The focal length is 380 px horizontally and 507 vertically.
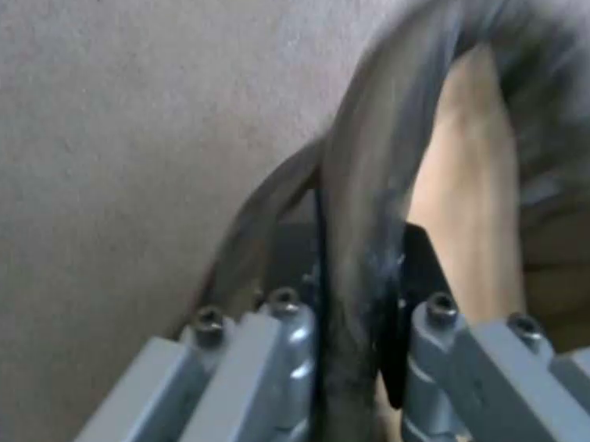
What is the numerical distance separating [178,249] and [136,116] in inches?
4.33

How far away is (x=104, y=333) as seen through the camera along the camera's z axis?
13.57 inches

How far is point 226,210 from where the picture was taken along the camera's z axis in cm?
40.2

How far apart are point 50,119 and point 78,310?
0.450ft

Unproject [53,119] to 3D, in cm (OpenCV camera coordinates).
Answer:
(-22.5, -7.1, 36.4)

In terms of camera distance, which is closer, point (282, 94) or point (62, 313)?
point (62, 313)

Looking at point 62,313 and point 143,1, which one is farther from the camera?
point 143,1

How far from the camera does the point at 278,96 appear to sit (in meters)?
0.452

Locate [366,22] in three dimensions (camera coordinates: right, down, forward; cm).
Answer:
(9.9, -20.8, 52.7)

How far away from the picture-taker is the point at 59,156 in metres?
0.360

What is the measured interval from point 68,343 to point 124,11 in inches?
10.11

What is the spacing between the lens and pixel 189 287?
37.6cm

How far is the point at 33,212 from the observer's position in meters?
0.345

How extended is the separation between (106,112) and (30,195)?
8.8cm

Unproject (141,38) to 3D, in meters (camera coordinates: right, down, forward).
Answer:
(-0.162, -0.144, 0.409)

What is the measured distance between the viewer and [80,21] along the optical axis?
391mm

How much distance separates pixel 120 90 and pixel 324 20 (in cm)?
26.1

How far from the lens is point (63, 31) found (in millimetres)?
383

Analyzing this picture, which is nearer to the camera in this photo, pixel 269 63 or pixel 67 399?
pixel 67 399

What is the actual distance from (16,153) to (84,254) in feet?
0.291

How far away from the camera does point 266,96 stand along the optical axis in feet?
1.465
